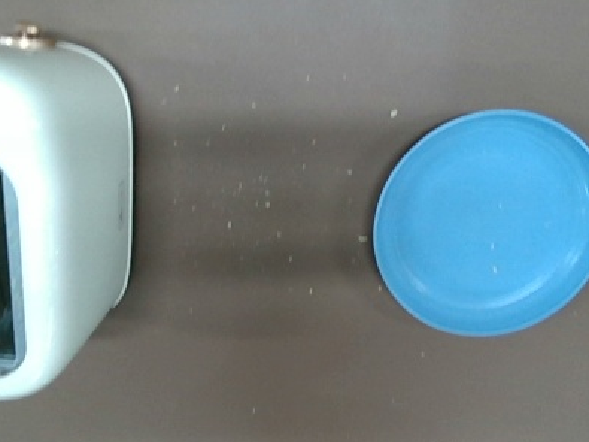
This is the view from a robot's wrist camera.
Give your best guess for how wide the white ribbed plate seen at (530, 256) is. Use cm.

I'd need a view that shows the white ribbed plate, and this one doesn't.

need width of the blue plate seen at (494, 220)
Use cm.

around 20.0 cm

